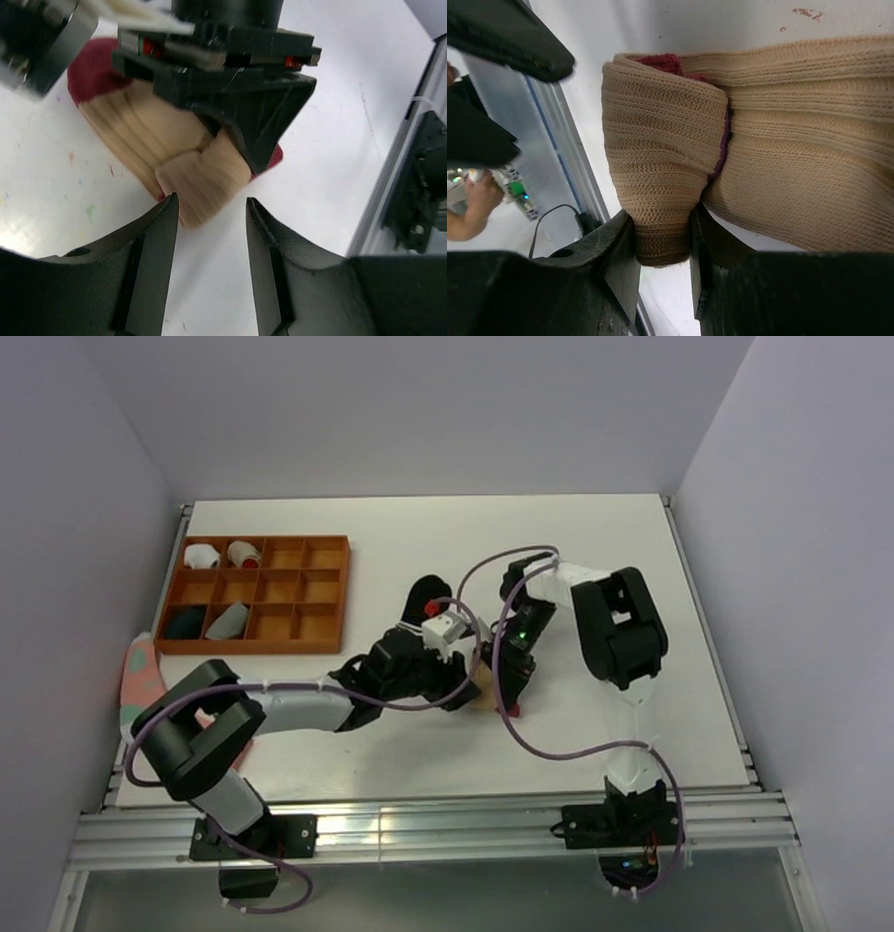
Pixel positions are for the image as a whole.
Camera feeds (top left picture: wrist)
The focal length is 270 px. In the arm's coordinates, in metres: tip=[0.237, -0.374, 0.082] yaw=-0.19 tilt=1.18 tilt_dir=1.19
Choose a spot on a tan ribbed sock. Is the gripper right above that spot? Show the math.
Tan ribbed sock: at (133, 133)
Where the gripper would land: (189, 208)
Gap right in the picture ≈ -0.040 m
Gap up in the picture ≈ 0.053 m
Picture right, in the arm's axes = (cos(yaw), sin(yaw)) = (cos(-0.19), sin(-0.19)) = (0.982, -0.189)
Picture up, in the arm's axes = (-sin(yaw), cos(yaw)) = (0.189, 0.982)
Move = gap right × picture right + gap up × picture up = -0.040 × (0.982, -0.189) + 0.053 × (0.189, 0.982) = (-0.029, 0.060) m
Goal = tip + move = (0.237, -0.374) + (-0.029, 0.060) = (0.208, -0.314) m
Length of the move = √((-0.029)² + 0.060²) = 0.067 m
Lined up (within 0.02 m)? 0.067 ≥ 0.02, so no
